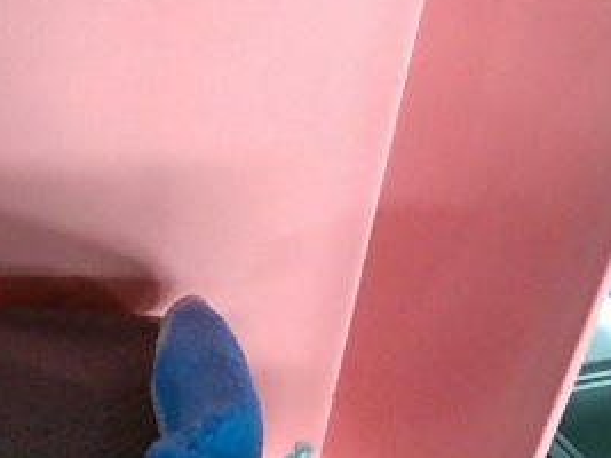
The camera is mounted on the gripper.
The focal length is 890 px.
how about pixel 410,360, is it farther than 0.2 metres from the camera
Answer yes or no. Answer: yes
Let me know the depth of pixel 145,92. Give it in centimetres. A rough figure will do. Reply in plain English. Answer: Measured from the camera, pixel 145,92 is 26 centimetres away.
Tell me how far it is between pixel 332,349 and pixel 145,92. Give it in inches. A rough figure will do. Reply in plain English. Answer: Measured in 3D, the distance from pixel 332,349 to pixel 145,92 is 5 inches.
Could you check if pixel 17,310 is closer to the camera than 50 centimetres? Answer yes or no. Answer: yes
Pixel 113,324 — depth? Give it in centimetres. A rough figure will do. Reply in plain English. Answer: Pixel 113,324 is at a depth of 25 centimetres.
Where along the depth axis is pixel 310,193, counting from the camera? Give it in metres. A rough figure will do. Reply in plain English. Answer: The distance between the lens and pixel 310,193 is 0.30 metres.
